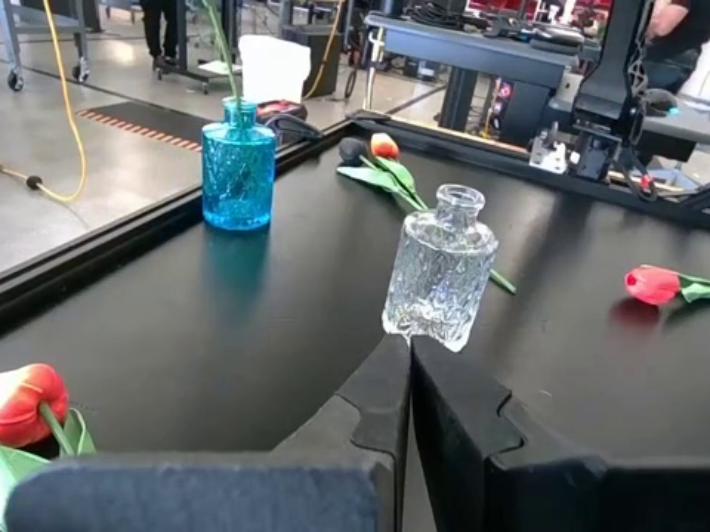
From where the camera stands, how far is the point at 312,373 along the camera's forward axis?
0.978 ft

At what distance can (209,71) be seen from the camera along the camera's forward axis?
14.330ft

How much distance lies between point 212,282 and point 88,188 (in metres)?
2.357

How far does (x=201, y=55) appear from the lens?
15.550 feet

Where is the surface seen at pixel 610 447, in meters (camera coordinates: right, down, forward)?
(0.152, 0.108, 0.278)

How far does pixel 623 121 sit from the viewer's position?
62.0 cm

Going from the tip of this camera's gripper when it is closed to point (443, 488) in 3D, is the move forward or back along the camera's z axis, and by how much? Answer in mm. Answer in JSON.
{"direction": "back", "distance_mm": 32}

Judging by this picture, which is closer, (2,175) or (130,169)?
(2,175)

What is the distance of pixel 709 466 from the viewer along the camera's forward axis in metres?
0.034

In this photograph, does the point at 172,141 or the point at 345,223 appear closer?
the point at 345,223

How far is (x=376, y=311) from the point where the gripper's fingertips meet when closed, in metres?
0.254

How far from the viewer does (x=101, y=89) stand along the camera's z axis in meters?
3.776

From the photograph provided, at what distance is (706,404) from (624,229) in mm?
302

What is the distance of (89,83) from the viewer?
12.713ft

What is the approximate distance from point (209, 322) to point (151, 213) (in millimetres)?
142

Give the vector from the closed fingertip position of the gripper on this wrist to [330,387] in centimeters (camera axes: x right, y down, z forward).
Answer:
(-2.7, 5.4, 18.0)

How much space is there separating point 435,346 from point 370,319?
257 mm

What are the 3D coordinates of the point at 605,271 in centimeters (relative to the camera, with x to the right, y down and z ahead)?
(25.3, 0.5, 47.4)

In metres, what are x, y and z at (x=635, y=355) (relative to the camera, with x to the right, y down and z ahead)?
(0.216, 0.069, 0.360)

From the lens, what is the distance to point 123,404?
258mm

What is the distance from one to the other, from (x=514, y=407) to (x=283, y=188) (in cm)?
48.9

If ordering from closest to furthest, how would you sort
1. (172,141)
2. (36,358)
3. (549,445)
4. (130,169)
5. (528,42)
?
1. (549,445)
2. (36,358)
3. (528,42)
4. (130,169)
5. (172,141)

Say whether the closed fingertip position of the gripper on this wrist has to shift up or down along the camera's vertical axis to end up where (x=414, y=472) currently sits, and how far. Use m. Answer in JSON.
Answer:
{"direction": "down", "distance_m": 0.087}

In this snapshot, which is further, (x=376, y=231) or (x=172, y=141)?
(x=172, y=141)

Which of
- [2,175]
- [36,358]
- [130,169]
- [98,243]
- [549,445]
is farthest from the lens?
[130,169]

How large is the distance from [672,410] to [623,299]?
5.46 inches

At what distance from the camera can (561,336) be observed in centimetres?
36.8
